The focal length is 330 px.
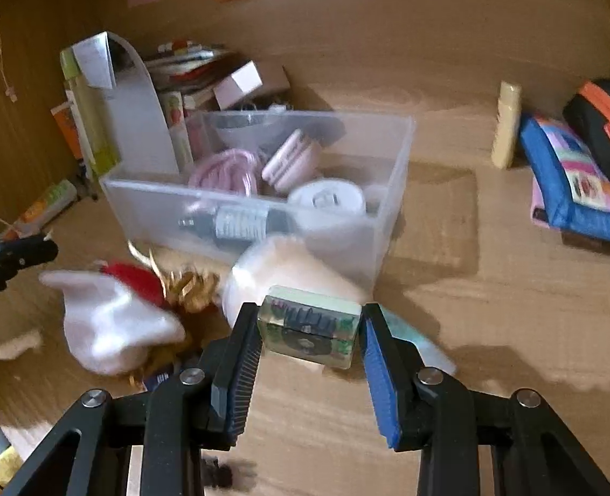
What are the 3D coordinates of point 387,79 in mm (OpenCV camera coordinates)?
(102, -207, 366)

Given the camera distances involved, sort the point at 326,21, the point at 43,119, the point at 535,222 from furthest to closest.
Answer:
the point at 43,119, the point at 326,21, the point at 535,222

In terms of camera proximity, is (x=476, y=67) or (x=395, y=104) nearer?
(x=476, y=67)

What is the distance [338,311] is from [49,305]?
0.304m

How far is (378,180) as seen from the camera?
1.110 ft

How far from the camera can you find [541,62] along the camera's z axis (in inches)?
10.64

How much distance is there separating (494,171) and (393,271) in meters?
0.204

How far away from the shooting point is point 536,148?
0.850 feet

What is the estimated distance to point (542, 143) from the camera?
25.3 cm

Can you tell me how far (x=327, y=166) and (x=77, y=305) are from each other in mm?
275

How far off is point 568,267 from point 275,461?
261mm

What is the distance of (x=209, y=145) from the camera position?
0.396 m

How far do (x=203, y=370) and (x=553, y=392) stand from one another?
198 millimetres

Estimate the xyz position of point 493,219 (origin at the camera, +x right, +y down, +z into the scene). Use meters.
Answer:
(0.175, -0.025, 0.274)

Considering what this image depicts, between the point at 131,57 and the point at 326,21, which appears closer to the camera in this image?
the point at 131,57

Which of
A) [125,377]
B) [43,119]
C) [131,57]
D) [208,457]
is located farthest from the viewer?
[43,119]

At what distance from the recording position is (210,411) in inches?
2.68

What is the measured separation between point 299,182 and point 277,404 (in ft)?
0.647

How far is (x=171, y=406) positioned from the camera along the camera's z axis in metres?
0.063

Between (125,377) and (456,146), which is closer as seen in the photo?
(125,377)

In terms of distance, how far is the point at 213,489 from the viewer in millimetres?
140

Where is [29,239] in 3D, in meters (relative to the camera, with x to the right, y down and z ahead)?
(-0.238, -0.004, 0.217)

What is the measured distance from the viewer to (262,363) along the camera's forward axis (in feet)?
0.658
